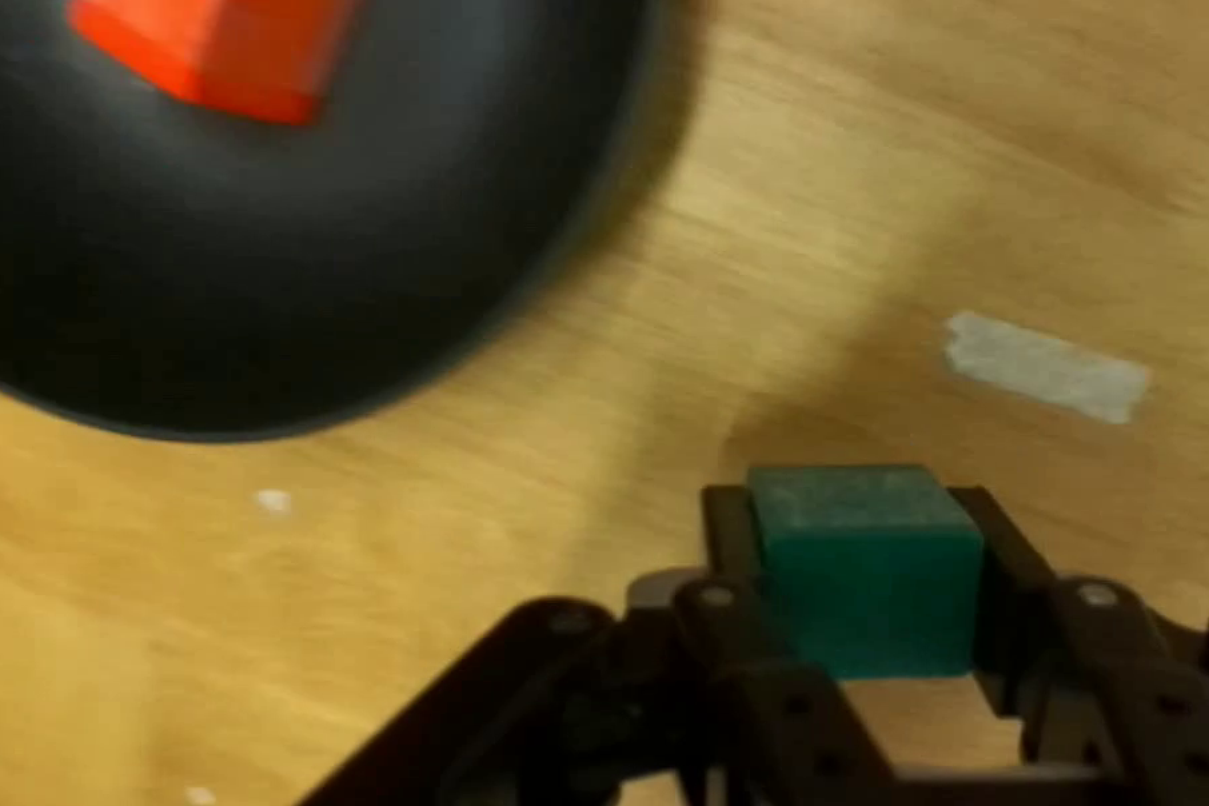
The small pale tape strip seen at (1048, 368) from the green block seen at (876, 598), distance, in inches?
They're about 3.3 in apart.

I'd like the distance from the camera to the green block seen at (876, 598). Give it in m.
It's 0.147 m away.

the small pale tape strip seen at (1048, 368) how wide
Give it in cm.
roughly 1.3 cm

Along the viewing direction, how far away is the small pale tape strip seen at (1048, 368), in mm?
The small pale tape strip seen at (1048, 368) sits about 202 mm away.

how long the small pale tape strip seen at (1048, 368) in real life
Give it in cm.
It's 4.2 cm long.

